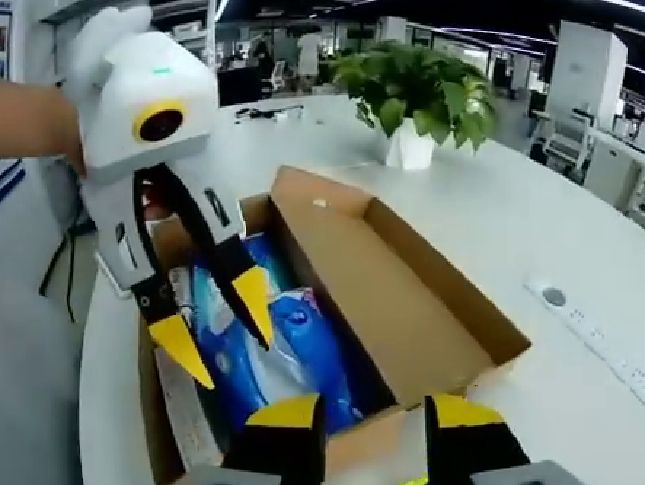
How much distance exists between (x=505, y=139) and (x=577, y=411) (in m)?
4.486

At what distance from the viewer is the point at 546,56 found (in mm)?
3583

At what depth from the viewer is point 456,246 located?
16.70 inches

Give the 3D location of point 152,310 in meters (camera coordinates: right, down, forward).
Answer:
(-0.092, 0.034, 0.142)

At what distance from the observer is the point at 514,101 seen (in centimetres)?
418.5

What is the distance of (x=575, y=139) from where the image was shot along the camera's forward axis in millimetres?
2082

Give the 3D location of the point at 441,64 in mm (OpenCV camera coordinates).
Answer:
(219, -360, 502)

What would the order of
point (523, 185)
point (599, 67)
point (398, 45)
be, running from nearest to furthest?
point (398, 45), point (523, 185), point (599, 67)

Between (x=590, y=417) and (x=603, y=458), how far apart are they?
0.050m

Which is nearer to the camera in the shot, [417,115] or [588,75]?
[417,115]

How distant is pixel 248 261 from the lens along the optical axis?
0.582 ft

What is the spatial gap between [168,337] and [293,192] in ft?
0.893

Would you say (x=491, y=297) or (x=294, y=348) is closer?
(x=294, y=348)

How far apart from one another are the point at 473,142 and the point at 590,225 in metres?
0.337

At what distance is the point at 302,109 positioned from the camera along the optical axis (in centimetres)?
110.5

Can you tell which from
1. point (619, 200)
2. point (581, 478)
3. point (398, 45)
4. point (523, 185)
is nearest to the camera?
point (581, 478)

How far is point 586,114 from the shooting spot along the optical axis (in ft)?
10.428

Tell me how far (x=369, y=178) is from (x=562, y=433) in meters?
0.563

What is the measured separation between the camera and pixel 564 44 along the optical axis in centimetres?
308.7

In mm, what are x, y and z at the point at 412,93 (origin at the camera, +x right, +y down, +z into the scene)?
(164, -293, 529)

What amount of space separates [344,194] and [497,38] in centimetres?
661.6

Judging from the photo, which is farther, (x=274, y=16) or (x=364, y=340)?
(x=274, y=16)

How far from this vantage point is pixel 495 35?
4377 mm
